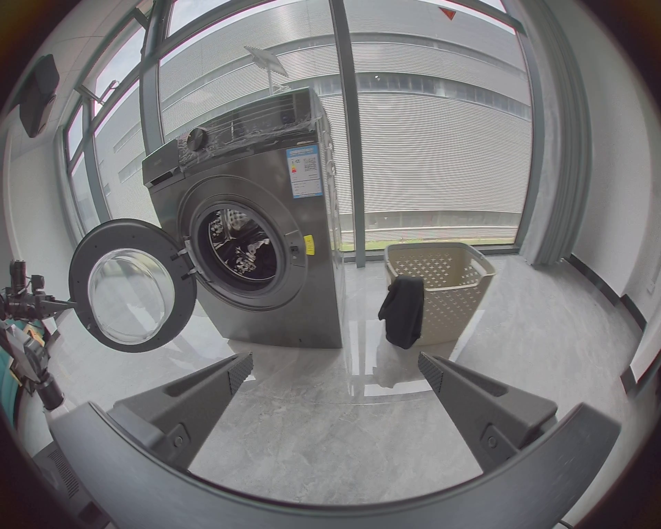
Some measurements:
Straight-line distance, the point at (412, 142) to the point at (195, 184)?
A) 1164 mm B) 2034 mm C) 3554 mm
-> A) 1164 mm
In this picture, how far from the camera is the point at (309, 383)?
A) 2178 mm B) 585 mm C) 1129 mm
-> B) 585 mm
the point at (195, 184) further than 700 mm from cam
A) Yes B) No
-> B) No
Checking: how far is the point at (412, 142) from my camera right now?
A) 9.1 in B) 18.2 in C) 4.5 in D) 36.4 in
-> D) 36.4 in
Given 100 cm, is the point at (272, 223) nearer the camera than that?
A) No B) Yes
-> B) Yes
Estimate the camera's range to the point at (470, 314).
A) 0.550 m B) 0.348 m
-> A) 0.550 m
